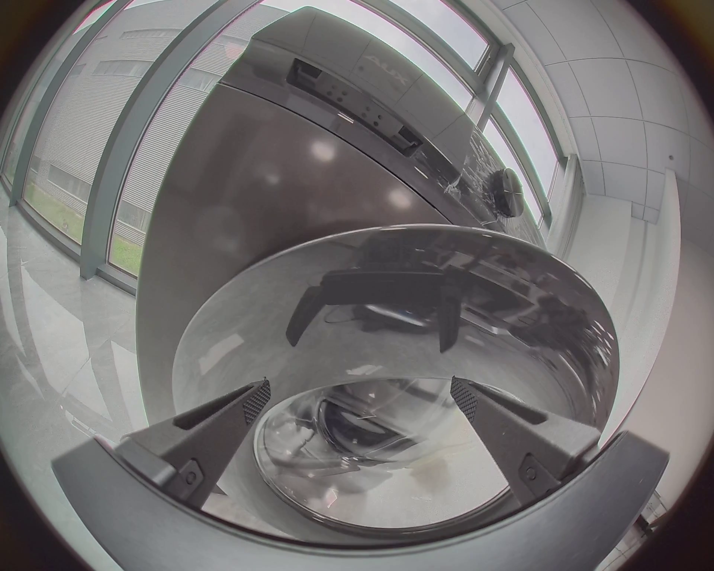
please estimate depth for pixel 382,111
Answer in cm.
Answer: 12 centimetres.
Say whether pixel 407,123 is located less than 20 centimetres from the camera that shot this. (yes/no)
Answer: Yes.
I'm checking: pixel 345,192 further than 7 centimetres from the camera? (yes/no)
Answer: Yes.
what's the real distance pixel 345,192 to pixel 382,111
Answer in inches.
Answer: 3 inches.
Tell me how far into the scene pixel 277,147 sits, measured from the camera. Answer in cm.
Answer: 11 centimetres.
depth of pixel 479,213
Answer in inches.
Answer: 7 inches.
